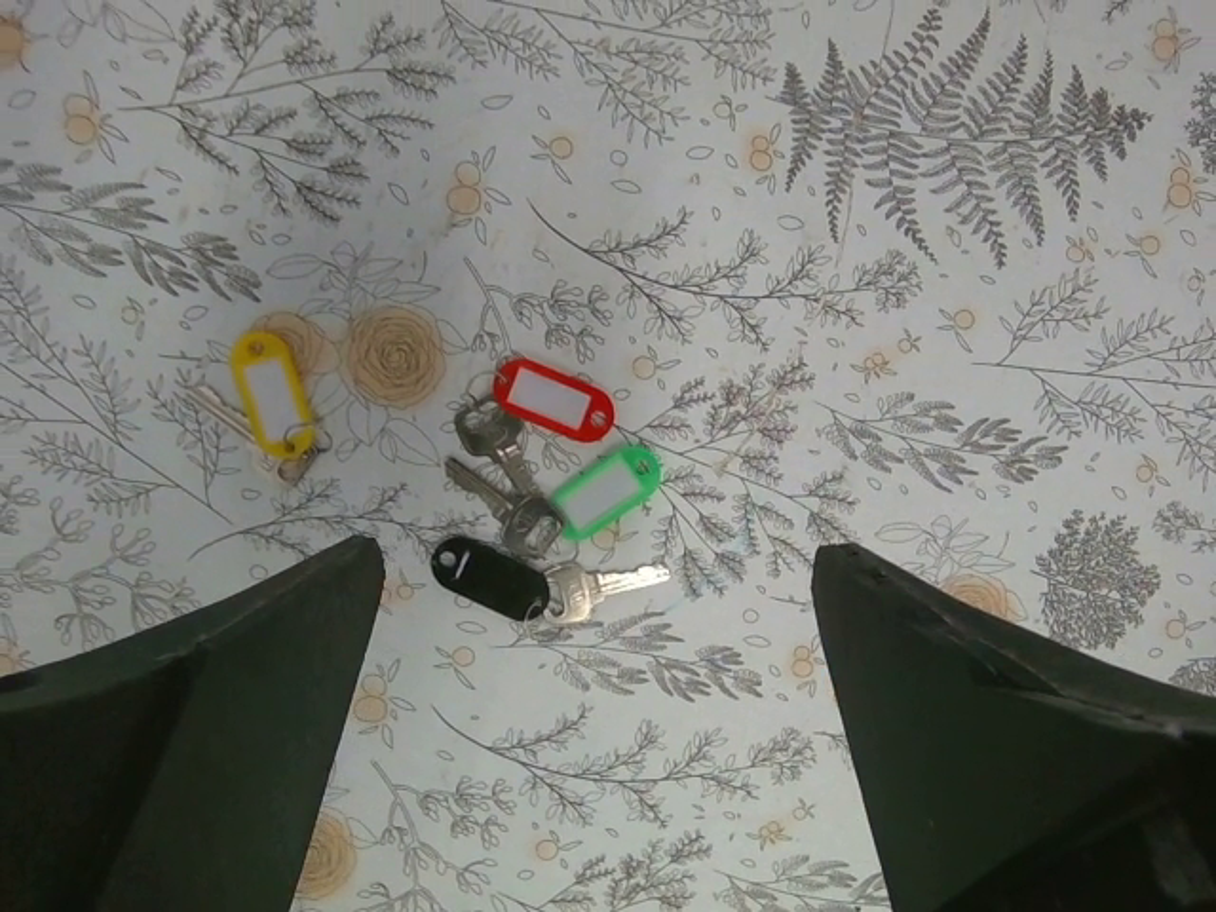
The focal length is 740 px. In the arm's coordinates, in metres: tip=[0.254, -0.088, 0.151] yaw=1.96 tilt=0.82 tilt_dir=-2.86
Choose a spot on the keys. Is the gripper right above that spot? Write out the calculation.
Keys: at (534, 498)
Where the gripper would land: (560, 489)
Error right in the picture ≈ -0.010 m
Error up in the picture ≈ -0.003 m
Picture right, in the arm's axes = (cos(yaw), sin(yaw)) = (cos(1.96), sin(1.96)) = (-0.379, 0.925)
Picture up, in the arm's axes = (-sin(yaw), cos(yaw)) = (-0.925, -0.379)
Move = error right · picture right + error up · picture up = -0.010 · (-0.379, 0.925) + (-0.003) · (-0.925, -0.379) = (0.007, -0.008) m
Target = tip + move = (0.254, -0.088) + (0.007, -0.008) = (0.261, -0.096) m
Distance to move = √(0.007² + (-0.008)²) = 0.011 m
Lined up (within 0.02 m)? 0.011 < 0.02, so yes
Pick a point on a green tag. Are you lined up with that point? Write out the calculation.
Green tag: at (608, 487)
Where the gripper would land: (560, 489)
Error right in the picture ≈ 0.020 m
Error up in the picture ≈ 0.001 m
Picture right, in the arm's axes = (cos(yaw), sin(yaw)) = (cos(1.96), sin(1.96)) = (-0.379, 0.925)
Picture up, in the arm's axes = (-sin(yaw), cos(yaw)) = (-0.925, -0.379)
Move = error right · picture right + error up · picture up = 0.020 · (-0.379, 0.925) + 0.001 · (-0.925, -0.379) = (-0.009, 0.018) m
Target = tip + move = (0.254, -0.088) + (-0.009, 0.018) = (0.245, -0.070) m
Distance to move = √((-0.009)² + 0.018²) = 0.02012 m
Lined up (within 0.02 m)? 0.02012 ≥ 0.02, so no
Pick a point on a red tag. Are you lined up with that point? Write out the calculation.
Red tag: at (555, 399)
Where the gripper would land: (560, 489)
Error right in the picture ≈ -0.002 m
Error up in the picture ≈ 0.035 m
Picture right, in the arm's axes = (cos(yaw), sin(yaw)) = (cos(1.96), sin(1.96)) = (-0.379, 0.925)
Picture up, in the arm's axes = (-sin(yaw), cos(yaw)) = (-0.925, -0.379)
Move = error right · picture right + error up · picture up = -0.002 · (-0.379, 0.925) + 0.035 · (-0.925, -0.379) = (-0.032, -0.015) m
Target = tip + move = (0.254, -0.088) + (-0.032, -0.015) = (0.222, -0.103) m
Distance to move = √((-0.032)² + (-0.015)²) = 0.035 m
Lined up (within 0.02 m)? 0.035 ≥ 0.02, so no
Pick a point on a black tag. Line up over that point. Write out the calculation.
Black tag: at (491, 576)
Where the gripper would land: (560, 489)
Error right in the picture ≈ -0.027 m
Error up in the picture ≈ -0.033 m
Picture right, in the arm's axes = (cos(yaw), sin(yaw)) = (cos(1.96), sin(1.96)) = (-0.379, 0.925)
Picture up, in the arm's axes = (-sin(yaw), cos(yaw)) = (-0.925, -0.379)
Move = error right · picture right + error up · picture up = -0.027 · (-0.379, 0.925) + (-0.033) · (-0.925, -0.379) = (0.041, -0.012) m
Target = tip + move = (0.254, -0.088) + (0.041, -0.012) = (0.295, -0.100) m
Distance to move = √(0.041² + (-0.012)²) = 0.043 m
Already lined up (within 0.02 m)? 0.043 ≥ 0.02, so no
